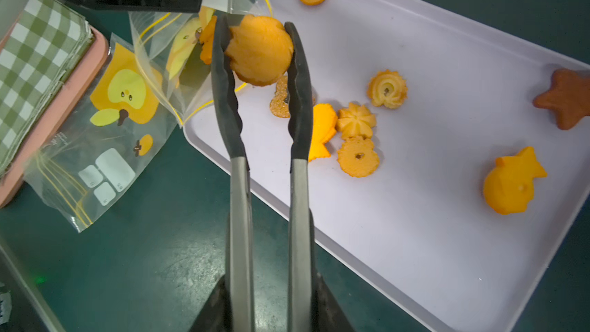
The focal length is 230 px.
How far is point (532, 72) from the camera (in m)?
0.235
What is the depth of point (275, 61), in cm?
11.8
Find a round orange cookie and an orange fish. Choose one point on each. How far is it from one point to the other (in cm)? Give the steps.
Round orange cookie: at (260, 50), depth ≈ 11.5 cm
Orange fish: at (510, 185), depth ≈ 20.7 cm
Offset in the image plane ≈ 23.2 cm
Depth offset = 20.7 − 11.5 = 9.2 cm
Straight-line distance = √(offset in the image plane² + depth offset²) = √(23.2² + 9.2²) = 25.0 cm
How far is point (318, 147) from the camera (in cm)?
25.5
